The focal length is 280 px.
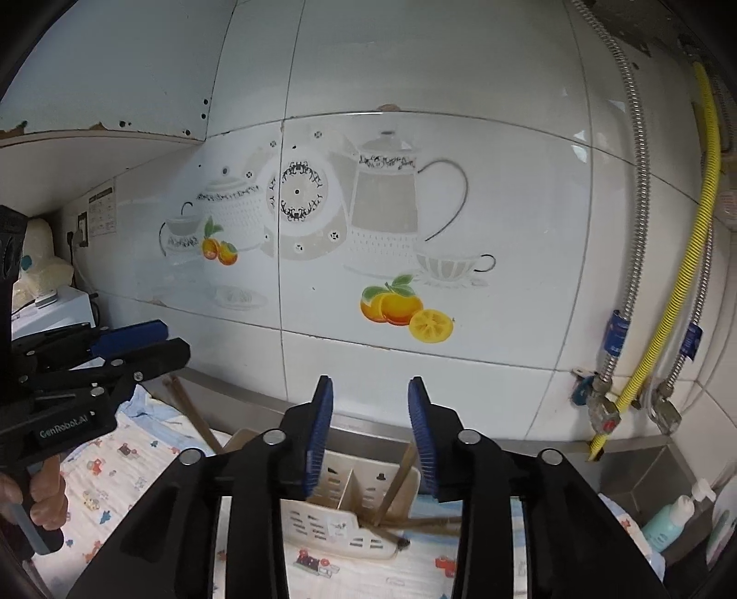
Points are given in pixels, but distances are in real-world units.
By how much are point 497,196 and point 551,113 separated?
11.8cm

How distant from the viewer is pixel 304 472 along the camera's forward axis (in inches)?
2.76

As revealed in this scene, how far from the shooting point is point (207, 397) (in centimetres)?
38.8

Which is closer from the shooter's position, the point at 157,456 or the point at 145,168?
the point at 145,168

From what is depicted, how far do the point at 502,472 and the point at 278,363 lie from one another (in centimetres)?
33.6

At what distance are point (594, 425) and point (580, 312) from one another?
4.98 inches

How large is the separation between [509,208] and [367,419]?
30.0 cm

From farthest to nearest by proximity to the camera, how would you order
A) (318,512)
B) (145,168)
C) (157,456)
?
(157,456) → (145,168) → (318,512)

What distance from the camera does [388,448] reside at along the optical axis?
0.330 m

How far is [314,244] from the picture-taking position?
11.53 inches

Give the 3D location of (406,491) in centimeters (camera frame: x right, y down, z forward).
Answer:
(3.9, 17.5, 23.8)

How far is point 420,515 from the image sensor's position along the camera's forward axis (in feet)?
1.019

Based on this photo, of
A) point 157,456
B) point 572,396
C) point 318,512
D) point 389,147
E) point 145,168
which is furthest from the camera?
point 157,456

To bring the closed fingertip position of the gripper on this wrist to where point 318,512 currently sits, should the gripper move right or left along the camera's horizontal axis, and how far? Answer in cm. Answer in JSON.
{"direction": "left", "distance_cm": 4.5}

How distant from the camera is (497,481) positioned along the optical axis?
0.061m

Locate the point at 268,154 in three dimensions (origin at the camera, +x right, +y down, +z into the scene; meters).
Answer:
(-0.112, -0.178, 0.269)

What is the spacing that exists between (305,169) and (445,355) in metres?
0.251

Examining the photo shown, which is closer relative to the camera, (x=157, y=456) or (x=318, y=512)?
(x=318, y=512)

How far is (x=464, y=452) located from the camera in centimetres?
7.7

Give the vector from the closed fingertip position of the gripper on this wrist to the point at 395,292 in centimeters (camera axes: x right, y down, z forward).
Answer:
(2.8, -5.8, 16.0)

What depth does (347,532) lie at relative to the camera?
0.216m

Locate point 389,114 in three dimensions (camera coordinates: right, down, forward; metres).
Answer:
(0.021, -0.195, 0.229)

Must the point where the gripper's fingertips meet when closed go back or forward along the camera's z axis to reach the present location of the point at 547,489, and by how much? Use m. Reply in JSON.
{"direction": "back", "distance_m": 0.075}

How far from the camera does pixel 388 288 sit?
0.290 meters

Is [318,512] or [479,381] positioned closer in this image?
[318,512]

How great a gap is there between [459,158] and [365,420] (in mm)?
325

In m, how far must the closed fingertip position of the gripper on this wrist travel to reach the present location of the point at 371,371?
0.201
